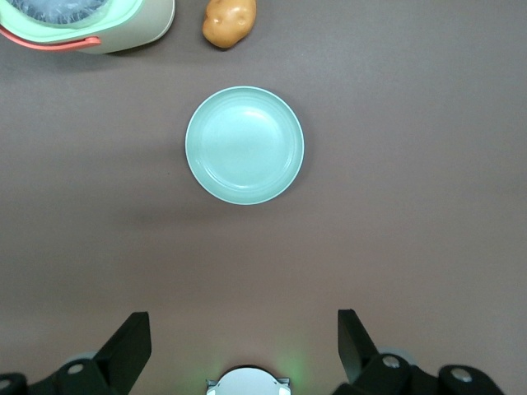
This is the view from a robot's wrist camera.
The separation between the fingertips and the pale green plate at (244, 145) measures 0.411 m.
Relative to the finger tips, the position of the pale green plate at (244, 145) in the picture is higher.
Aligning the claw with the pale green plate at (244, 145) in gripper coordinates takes 0.030 m to the left and 0.093 m up.
